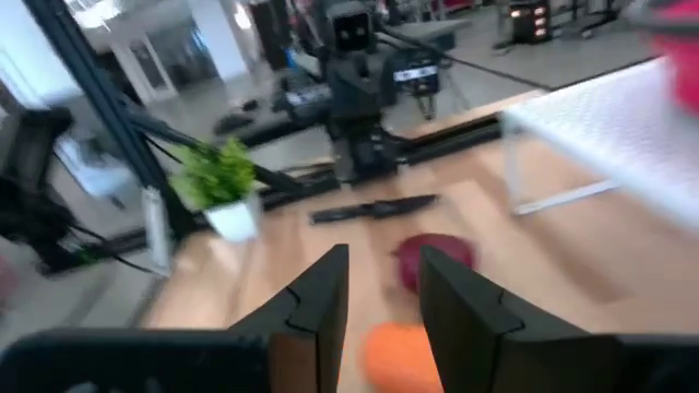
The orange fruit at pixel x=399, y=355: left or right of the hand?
Right
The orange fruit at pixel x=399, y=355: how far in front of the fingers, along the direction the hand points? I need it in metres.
0.110 m
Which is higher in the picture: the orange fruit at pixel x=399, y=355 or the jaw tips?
The jaw tips
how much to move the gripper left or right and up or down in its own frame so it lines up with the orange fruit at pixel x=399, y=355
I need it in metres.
0.026 m right, then 0.146 m down
